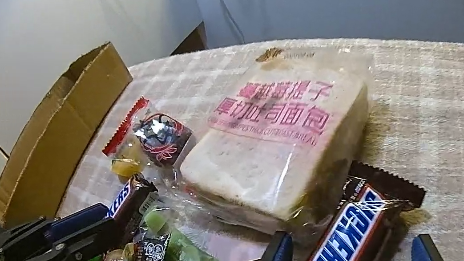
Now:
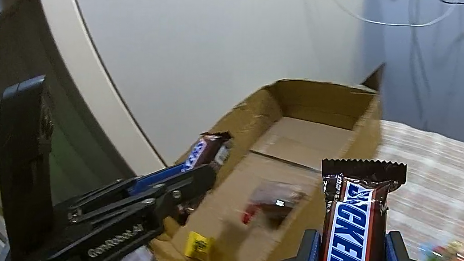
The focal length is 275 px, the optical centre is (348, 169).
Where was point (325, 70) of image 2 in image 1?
[132, 44]
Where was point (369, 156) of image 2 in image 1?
[112, 94]
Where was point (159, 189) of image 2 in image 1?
moved
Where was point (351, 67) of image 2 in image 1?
[161, 35]
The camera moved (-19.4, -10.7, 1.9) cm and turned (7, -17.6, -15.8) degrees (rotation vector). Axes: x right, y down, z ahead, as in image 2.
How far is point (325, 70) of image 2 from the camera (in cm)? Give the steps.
Same point in image 1: (132, 44)
Lens distortion: too large to triangulate
Depth ≈ 55.0 cm
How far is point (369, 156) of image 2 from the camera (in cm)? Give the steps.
Same point in image 1: (112, 94)
Lens distortion: too large to triangulate
Depth ≈ 29.6 cm
